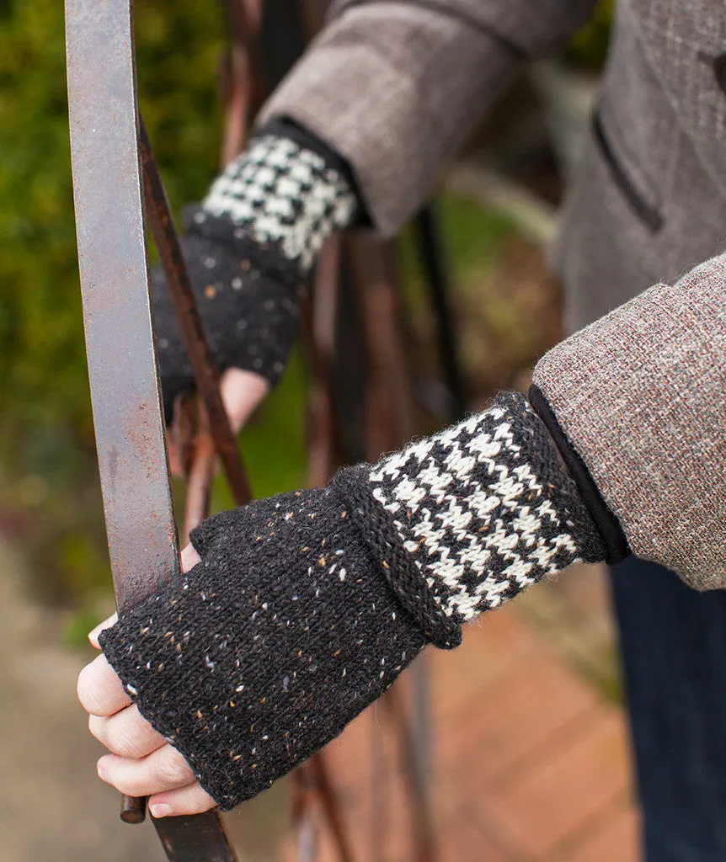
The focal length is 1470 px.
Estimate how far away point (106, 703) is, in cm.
60.9
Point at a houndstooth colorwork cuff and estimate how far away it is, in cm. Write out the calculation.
Position in the image: (477, 516)
Edges: (390, 578), (557, 457)
Size in pixels = √((557 − 390)² + (578 − 457)²) = 206 px
Real size ≈ 8.7 cm
Depth = focal length × real size ÷ size in pixels = 1470 × 8.7 ÷ 206 = 62.1 cm
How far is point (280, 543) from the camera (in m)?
0.61
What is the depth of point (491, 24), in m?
0.85
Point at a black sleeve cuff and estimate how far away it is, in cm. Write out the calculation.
Position in the image: (584, 482)
Edges: (532, 386), (623, 559)
Size in pixels = √((623 − 532)² + (559 − 386)²) = 195 px
Real size ≈ 8.3 cm
Depth = focal length × real size ÷ size in pixels = 1470 × 8.3 ÷ 195 = 62.6 cm
